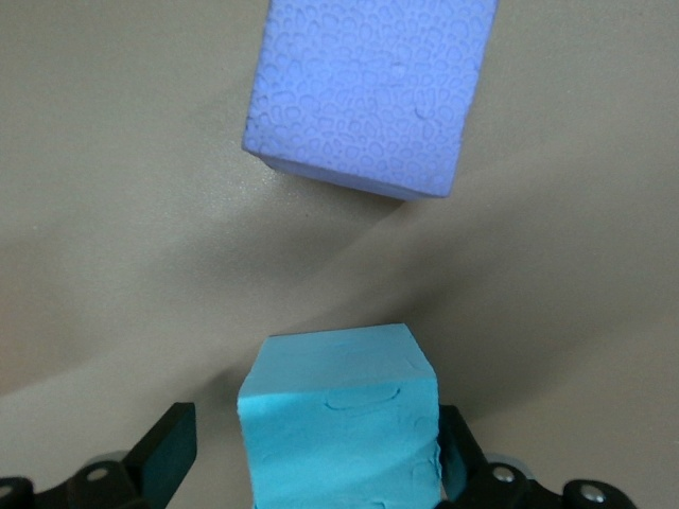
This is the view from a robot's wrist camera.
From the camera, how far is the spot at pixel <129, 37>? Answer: 161 millimetres
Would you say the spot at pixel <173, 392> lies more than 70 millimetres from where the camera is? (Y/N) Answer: Y
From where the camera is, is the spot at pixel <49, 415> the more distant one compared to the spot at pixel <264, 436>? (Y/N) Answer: Y
